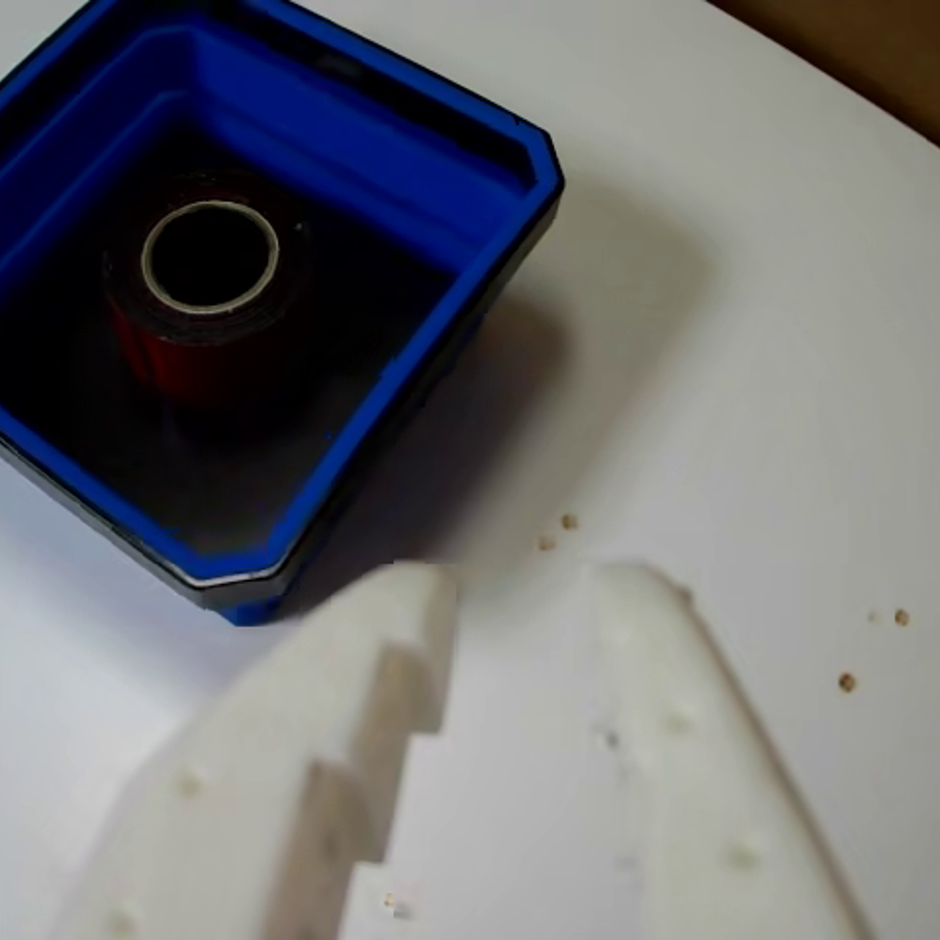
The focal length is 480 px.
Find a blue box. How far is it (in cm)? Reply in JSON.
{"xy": [429, 187], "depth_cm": 25.8}
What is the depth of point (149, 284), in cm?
22.6
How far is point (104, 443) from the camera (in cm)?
24.8
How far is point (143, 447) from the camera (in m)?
0.249
